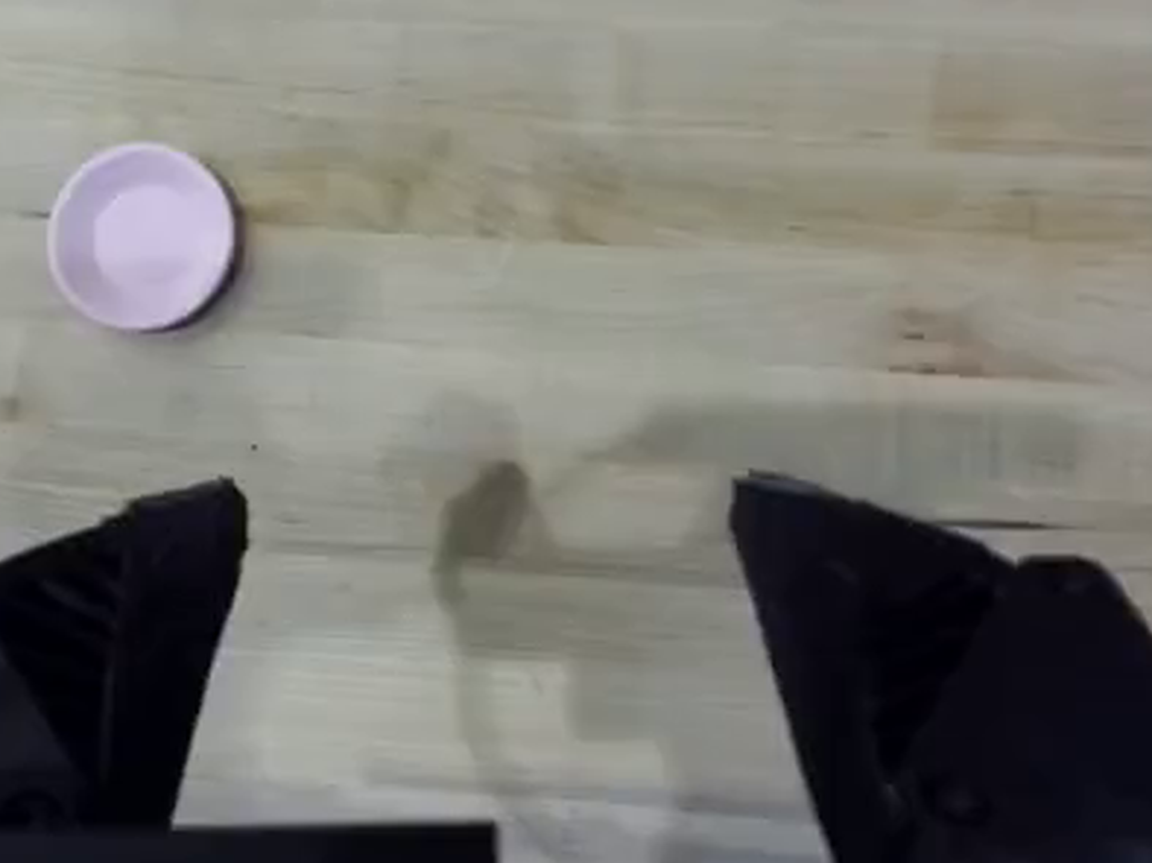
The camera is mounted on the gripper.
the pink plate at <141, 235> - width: 82 millimeters
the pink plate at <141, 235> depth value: 454 millimeters
